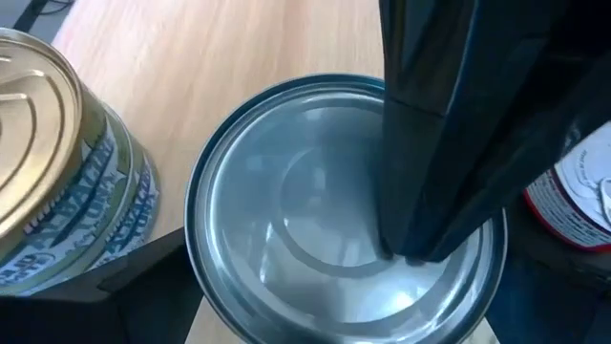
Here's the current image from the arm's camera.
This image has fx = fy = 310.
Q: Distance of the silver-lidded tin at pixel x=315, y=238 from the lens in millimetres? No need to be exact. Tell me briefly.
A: Close to 82 millimeters.
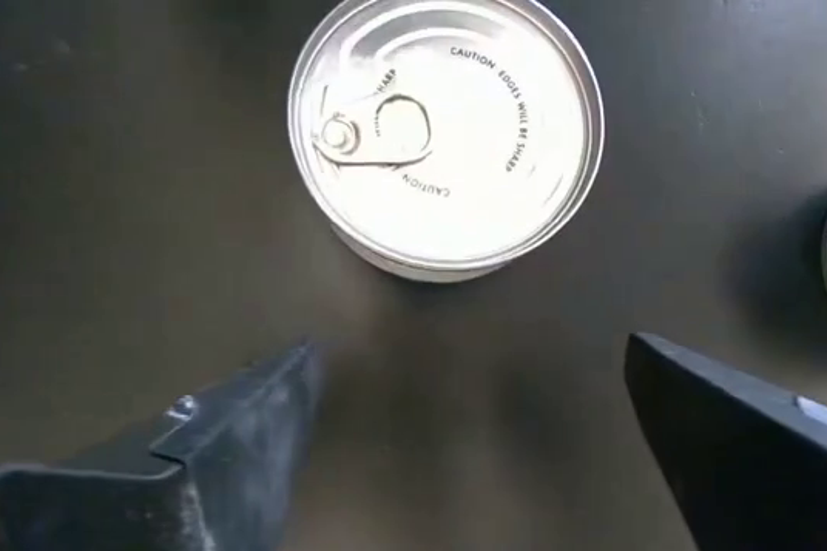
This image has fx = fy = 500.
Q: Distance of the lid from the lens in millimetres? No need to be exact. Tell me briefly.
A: Close to 123 millimeters.
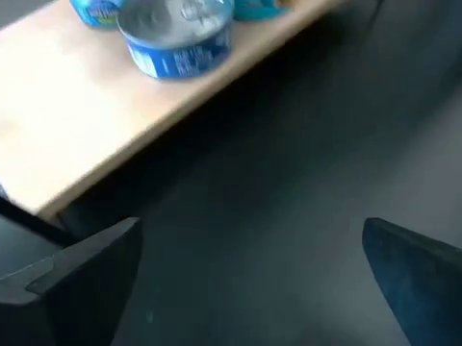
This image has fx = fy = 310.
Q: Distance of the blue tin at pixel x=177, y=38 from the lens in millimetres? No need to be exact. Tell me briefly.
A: Close to 214 millimeters.
